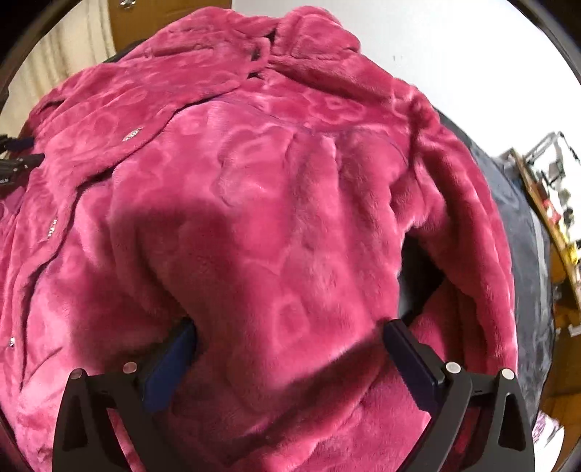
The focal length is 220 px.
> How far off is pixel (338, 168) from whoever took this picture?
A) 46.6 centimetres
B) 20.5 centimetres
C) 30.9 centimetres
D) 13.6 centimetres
D
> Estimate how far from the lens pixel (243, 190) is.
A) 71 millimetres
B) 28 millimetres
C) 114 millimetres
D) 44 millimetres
C
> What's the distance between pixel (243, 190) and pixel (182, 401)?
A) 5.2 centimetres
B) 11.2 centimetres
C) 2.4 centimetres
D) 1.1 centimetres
B
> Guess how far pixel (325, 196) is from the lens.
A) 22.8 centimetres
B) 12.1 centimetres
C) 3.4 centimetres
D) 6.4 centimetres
B
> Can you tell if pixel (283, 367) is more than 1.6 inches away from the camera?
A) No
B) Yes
B
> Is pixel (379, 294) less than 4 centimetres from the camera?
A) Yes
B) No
B
